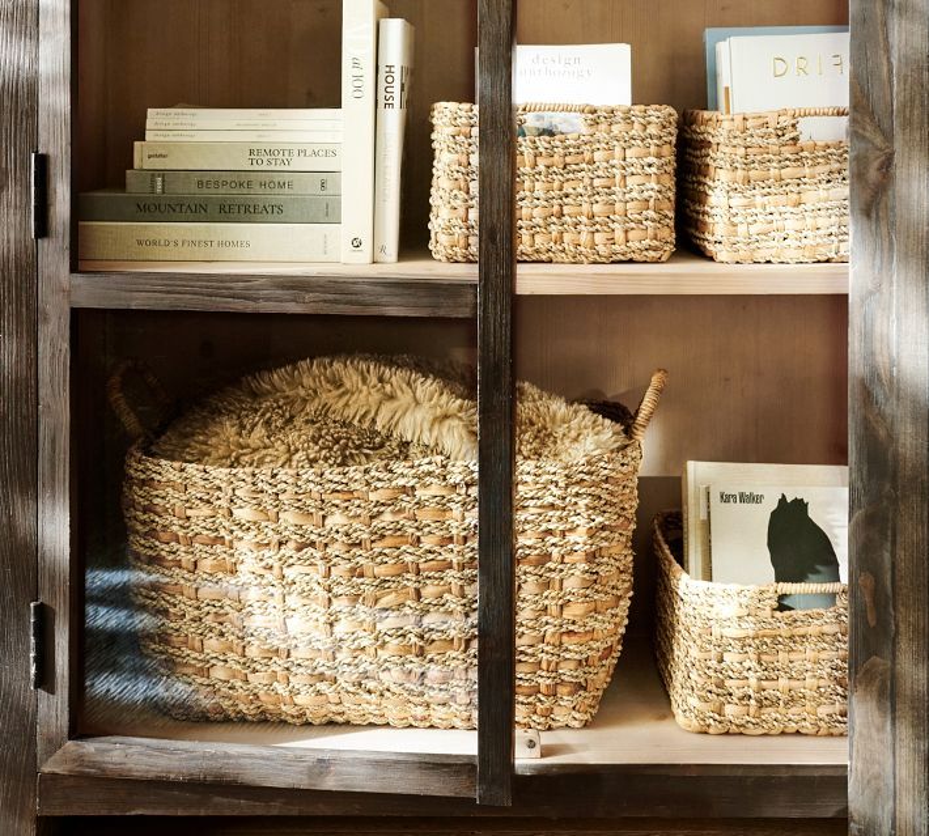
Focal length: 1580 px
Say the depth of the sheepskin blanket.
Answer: 5.7 ft.
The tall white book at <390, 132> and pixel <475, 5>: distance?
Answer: 0.5 ft.
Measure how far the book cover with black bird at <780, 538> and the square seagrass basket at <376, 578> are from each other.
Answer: 1.5 ft.
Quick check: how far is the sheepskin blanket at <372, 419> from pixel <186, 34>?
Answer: 1.5 ft.
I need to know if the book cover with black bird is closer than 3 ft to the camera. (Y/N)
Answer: N.
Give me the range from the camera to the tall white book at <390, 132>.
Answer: 5.5 ft.
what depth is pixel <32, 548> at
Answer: 5.4 ft.
